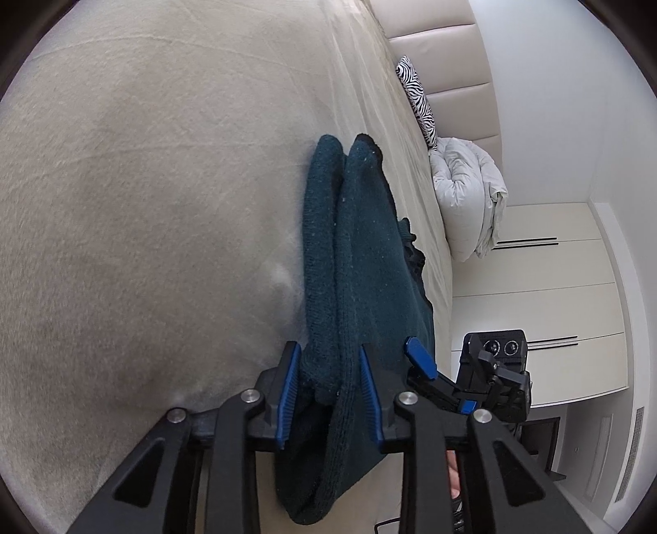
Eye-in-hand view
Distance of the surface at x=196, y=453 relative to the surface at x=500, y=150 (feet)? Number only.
7.6
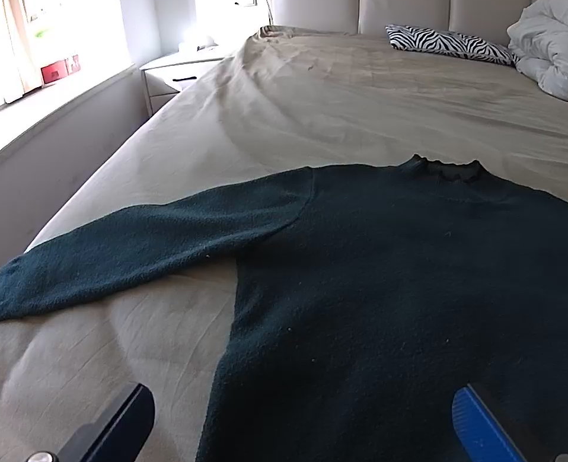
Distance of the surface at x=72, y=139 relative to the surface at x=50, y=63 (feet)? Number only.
3.8
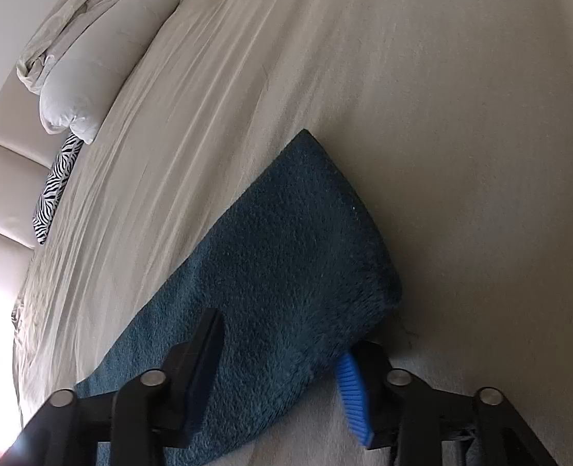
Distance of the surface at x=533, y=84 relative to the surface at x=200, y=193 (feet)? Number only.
0.7
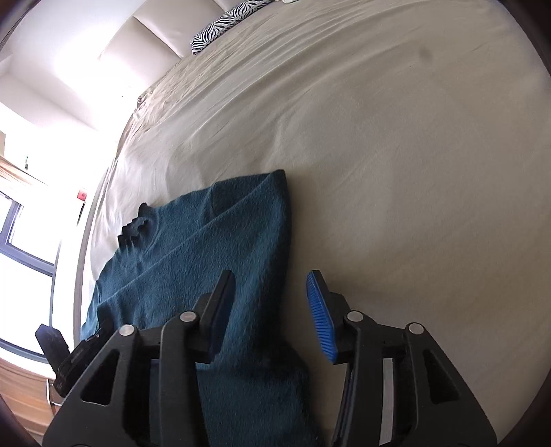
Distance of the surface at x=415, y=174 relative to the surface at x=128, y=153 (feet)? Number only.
2.7
